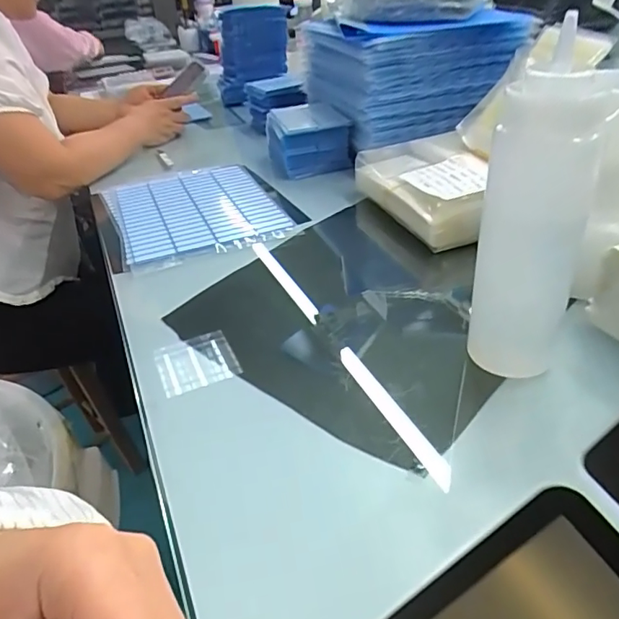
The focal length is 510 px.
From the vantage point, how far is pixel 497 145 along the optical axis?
0.31 metres

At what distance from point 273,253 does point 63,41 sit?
2.936 feet

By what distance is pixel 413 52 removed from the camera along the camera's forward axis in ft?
2.12

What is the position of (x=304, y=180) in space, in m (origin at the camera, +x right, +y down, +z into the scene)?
(-0.008, -0.193, 0.763)

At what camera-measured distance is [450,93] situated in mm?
693

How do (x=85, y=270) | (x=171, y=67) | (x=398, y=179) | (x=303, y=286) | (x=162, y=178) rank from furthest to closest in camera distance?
(x=303, y=286) > (x=171, y=67) > (x=85, y=270) > (x=162, y=178) > (x=398, y=179)

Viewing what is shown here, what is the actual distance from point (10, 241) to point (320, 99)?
553 mm

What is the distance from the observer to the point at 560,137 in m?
0.29

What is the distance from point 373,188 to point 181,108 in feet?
1.60

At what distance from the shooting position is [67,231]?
0.97 meters

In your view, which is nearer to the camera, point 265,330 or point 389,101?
point 389,101

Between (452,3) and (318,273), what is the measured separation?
3.412 feet

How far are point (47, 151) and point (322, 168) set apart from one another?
0.40m

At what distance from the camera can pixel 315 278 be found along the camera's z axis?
65.57 inches

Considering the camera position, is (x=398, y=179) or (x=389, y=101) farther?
(x=389, y=101)

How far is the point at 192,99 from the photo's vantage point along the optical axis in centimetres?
95.6

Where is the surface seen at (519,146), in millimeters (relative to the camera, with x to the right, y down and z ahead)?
(124, -96, 301)

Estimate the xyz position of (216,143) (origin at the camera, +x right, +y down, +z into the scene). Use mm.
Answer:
(-179, -319, 988)

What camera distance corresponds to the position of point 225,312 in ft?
6.12

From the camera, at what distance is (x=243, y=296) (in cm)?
178.8

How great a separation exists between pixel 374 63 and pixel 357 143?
0.11 m

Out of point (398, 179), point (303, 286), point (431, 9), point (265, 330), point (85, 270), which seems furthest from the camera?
point (265, 330)
